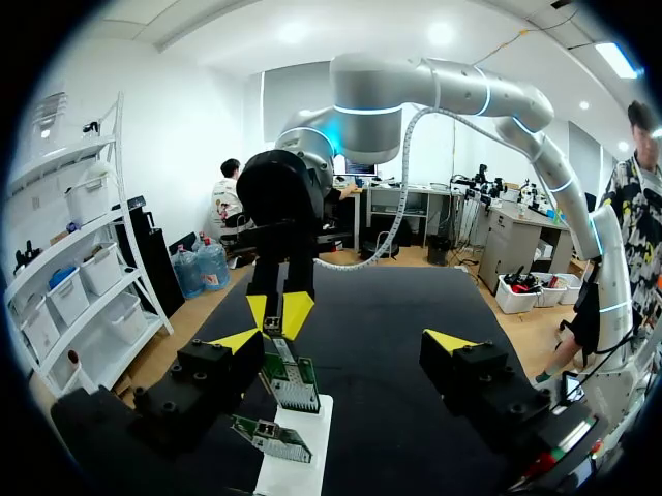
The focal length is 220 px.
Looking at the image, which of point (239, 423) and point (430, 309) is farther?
point (430, 309)

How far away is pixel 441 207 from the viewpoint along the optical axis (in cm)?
259.0

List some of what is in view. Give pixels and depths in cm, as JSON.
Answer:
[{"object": "dark table", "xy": [398, 311], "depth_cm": 46.7}, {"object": "upright circuit board", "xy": [292, 385], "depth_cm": 20.9}, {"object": "small optical module", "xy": [271, 326], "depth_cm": 16.7}]

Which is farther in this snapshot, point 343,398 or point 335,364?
point 335,364

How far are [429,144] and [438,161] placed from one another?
0.862ft

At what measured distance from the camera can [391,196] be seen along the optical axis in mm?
2704

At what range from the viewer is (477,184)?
193.2cm

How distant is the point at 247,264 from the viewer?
2324mm

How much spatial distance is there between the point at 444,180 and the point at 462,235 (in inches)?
30.85

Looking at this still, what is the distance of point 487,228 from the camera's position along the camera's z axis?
1.915 m

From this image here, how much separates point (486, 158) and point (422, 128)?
101.7cm

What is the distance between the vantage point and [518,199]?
6.625ft

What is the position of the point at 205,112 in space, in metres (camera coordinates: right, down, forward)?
(-1.695, -1.757, 1.894)

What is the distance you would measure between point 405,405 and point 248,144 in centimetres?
355.6

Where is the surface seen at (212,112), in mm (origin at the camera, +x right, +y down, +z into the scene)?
(-1670, -1829, 2018)

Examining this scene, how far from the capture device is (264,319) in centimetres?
17.7

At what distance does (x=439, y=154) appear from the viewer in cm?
249.5

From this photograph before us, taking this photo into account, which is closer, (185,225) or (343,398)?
(343,398)
